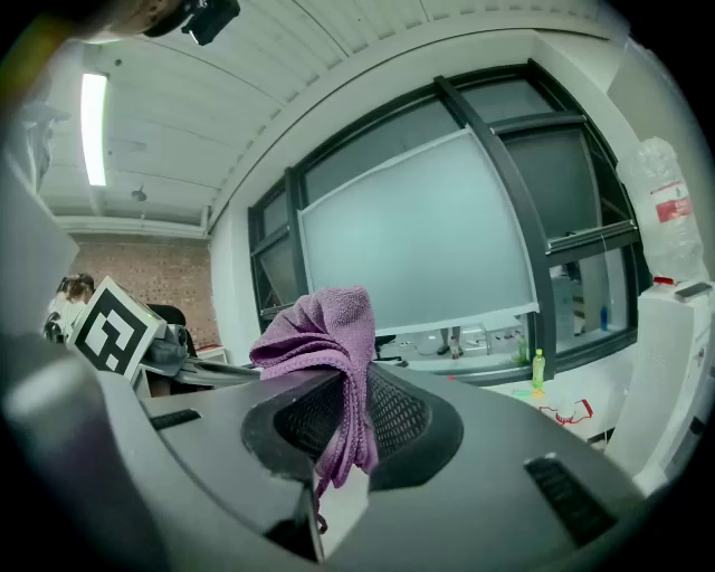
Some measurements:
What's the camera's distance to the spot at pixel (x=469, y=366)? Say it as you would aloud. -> Nine hundred nine millimetres.
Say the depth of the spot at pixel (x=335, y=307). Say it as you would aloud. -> One hundred five millimetres.
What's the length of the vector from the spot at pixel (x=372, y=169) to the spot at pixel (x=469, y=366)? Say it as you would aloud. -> One thousand five hundred seventy-one millimetres.
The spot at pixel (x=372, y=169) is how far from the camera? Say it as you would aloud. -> One thousand one hundred fifty-seven millimetres.
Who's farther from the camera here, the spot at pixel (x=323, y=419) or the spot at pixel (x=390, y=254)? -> The spot at pixel (x=390, y=254).
